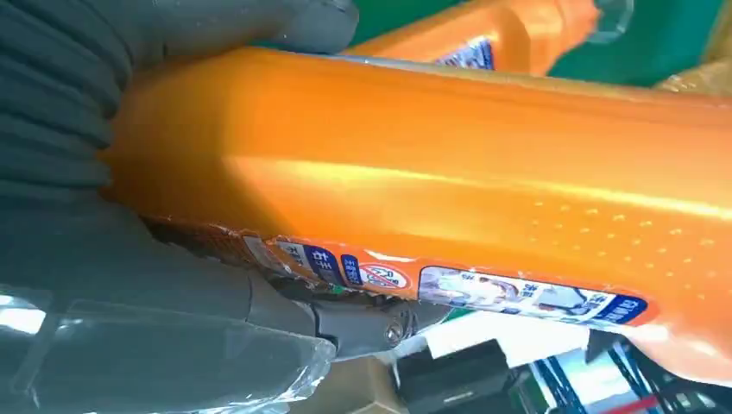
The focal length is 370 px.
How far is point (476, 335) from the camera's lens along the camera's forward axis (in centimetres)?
80.4

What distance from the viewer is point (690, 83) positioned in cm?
42.9

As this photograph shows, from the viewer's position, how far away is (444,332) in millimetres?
776

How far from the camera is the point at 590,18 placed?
0.30 meters

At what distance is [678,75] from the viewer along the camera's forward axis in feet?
1.40

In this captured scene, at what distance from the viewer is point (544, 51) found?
11.63 inches

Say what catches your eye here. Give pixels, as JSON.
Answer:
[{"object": "bottle", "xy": [450, 172]}]
